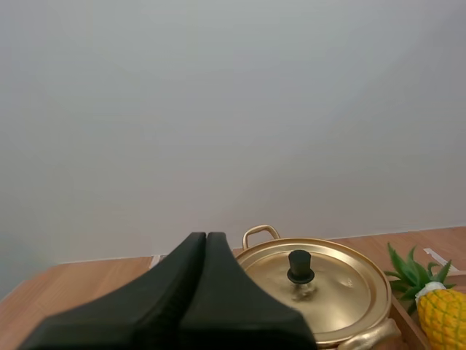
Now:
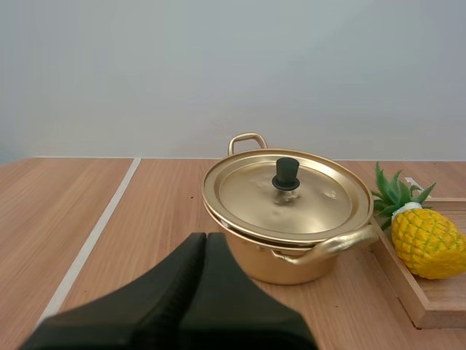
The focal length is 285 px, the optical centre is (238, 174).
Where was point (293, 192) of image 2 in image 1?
[309, 284]
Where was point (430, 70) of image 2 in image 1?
[421, 145]
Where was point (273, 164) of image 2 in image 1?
[287, 255]
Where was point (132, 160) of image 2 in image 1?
[151, 258]
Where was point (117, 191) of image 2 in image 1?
hidden
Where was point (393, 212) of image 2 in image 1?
[416, 294]
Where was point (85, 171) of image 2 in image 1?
[108, 274]
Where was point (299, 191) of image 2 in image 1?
[315, 283]
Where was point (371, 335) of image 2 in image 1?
out of view
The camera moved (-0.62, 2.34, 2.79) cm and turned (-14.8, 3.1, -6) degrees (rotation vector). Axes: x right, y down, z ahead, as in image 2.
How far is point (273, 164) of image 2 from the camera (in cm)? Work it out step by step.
Match in image 1: (287, 255)
Lens distortion: small
Corrected for the turn = (287, 255) rotated by (14.8, -3.1, 6) degrees = (265, 183)
Shift in y = 183 − 164 = 19 px
Pixels from centre = 183 − 174 = 9 px
Depth = (focal length × move down − pixels from centre × move ahead) ÷ shift = (285 × 2.34 − 9 × 2.79) ÷ 19 = (666.9 − 25.11) ÷ 19 = 641.79 ÷ 19 = 33.8 cm
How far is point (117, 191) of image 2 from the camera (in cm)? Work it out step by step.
Match in image 1: hidden, so can't triangulate
Estimated depth ≈ 40.6 cm
